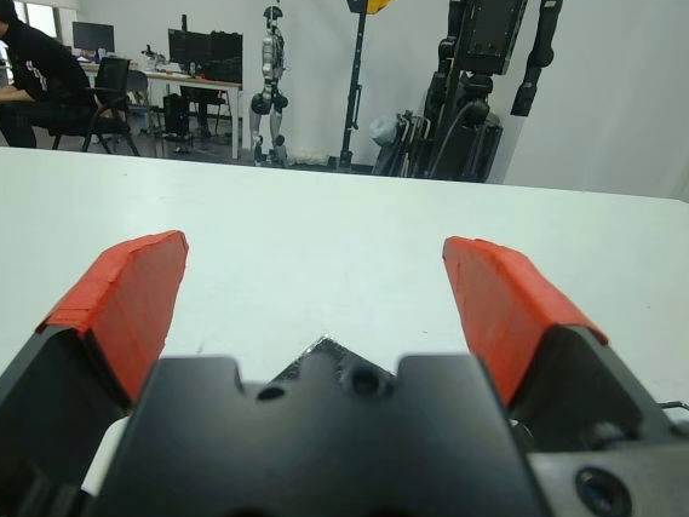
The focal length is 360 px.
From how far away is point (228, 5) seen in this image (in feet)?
10.588

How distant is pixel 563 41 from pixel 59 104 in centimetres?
302.2

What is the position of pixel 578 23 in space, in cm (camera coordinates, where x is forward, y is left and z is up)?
(230.0, -138.4, 139.3)

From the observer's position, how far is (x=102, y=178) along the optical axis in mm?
467

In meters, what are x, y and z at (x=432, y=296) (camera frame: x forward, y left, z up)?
(0.306, -0.073, -0.031)

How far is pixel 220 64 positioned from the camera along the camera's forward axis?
312.3 cm

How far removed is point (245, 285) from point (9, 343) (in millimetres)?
148

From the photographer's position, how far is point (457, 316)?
282 mm

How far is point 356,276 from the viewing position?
0.316m

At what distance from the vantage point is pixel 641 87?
7.891 feet

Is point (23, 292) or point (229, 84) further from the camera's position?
point (229, 84)

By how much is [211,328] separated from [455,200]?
0.441 m

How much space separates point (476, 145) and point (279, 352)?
170.8cm

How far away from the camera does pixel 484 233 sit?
455 millimetres

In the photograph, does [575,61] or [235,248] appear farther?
[575,61]

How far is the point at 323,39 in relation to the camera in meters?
2.860
